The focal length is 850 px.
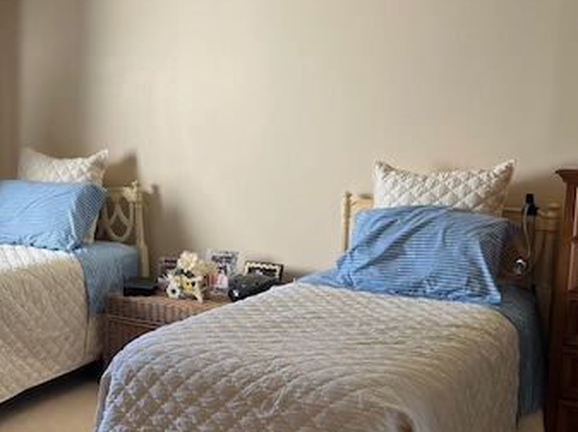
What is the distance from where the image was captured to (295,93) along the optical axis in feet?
13.1

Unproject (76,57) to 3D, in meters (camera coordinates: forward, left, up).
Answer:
(4.53, 1.14, 0.86)

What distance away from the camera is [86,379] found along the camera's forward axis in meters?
4.05

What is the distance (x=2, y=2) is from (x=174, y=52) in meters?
1.19

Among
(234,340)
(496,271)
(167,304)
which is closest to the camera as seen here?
(234,340)

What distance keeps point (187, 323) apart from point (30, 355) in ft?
3.95

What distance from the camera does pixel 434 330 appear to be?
2.69m

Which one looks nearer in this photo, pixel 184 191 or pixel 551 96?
pixel 551 96

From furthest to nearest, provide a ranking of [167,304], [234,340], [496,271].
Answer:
[167,304] > [496,271] > [234,340]

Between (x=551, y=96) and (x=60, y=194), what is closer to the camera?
(x=551, y=96)

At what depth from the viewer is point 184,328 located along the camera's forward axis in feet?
8.47

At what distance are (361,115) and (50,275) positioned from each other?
1546 mm

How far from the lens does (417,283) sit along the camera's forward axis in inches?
125

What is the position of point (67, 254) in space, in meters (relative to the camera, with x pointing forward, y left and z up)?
(3.91, 1.04, -0.18)

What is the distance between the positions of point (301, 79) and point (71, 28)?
1.40m

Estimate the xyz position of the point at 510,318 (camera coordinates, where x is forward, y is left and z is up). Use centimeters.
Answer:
(298, -75, -35)

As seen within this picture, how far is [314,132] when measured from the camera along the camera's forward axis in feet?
13.0

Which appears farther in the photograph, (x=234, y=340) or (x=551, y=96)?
(x=551, y=96)

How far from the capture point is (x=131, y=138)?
4.42 m

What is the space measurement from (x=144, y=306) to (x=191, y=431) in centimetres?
164

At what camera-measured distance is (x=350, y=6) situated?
151 inches

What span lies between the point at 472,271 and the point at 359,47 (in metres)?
1.23

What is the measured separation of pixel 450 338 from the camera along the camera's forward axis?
103 inches
